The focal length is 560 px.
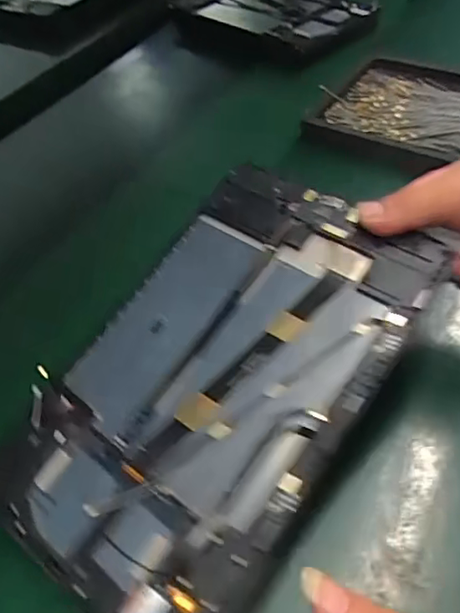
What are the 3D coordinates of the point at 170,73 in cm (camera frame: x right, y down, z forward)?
(-7.3, -28.9, 68.8)

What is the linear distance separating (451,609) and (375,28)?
0.674 metres

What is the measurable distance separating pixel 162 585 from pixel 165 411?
3.15 inches

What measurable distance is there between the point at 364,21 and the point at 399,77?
0.198 m

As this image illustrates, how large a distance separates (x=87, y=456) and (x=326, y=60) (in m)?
0.541

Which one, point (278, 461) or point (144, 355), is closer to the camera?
point (278, 461)

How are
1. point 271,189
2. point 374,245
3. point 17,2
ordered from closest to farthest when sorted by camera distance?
point 374,245 → point 271,189 → point 17,2

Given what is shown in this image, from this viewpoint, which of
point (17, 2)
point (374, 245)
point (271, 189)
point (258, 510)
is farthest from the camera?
point (17, 2)

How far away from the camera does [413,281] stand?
0.288 meters

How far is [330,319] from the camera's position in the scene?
0.293 metres

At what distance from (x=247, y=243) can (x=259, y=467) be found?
0.129 m

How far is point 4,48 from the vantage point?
875mm

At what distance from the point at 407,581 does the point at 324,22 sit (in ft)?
2.051

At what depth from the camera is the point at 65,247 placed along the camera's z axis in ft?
1.674

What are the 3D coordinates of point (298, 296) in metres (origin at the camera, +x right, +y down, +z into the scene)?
(0.037, -0.006, 0.305)

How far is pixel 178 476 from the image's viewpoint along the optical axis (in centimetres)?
27.8

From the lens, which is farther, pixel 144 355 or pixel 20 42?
pixel 20 42

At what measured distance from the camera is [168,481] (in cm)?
27.8

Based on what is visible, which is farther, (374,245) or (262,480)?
(374,245)

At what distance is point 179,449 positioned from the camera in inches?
11.20

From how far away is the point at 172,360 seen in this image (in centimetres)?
31.0

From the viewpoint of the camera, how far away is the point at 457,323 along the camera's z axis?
0.372 meters

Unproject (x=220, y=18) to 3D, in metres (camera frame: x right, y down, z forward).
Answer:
(-0.012, -0.385, 0.739)
